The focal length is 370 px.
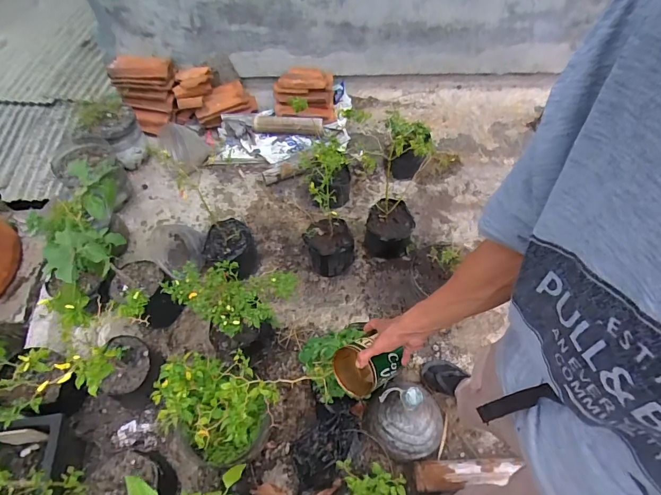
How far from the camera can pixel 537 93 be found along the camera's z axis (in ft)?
6.756

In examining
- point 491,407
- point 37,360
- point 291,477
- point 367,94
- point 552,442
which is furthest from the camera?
point 367,94

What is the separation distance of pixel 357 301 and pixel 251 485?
703 mm

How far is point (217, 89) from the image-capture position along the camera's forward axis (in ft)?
6.549

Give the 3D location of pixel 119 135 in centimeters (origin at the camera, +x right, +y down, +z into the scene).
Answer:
(-92.1, -48.9, 163.2)

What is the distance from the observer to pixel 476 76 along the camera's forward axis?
2.041 meters

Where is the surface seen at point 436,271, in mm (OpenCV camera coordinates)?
(371, 82, 1307)

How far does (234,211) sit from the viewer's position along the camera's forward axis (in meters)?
1.724

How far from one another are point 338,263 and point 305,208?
1.384 ft

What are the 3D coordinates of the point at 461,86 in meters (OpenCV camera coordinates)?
(0.723, -0.886, 2.062)

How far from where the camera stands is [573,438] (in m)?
0.392

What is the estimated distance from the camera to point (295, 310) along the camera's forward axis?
1449 millimetres

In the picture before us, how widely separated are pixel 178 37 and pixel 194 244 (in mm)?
1107

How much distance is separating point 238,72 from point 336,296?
1.353 m

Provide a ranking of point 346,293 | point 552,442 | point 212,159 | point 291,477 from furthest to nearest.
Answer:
point 212,159, point 346,293, point 291,477, point 552,442

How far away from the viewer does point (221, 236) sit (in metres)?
1.421

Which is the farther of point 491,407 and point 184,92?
point 184,92

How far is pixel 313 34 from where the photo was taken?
1.842m

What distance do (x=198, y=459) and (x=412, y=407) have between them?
0.613 metres

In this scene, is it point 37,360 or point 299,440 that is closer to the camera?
point 37,360

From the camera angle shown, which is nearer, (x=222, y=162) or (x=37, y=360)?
(x=37, y=360)

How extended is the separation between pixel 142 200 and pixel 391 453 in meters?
1.478

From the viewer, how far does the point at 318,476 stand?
113.7 cm
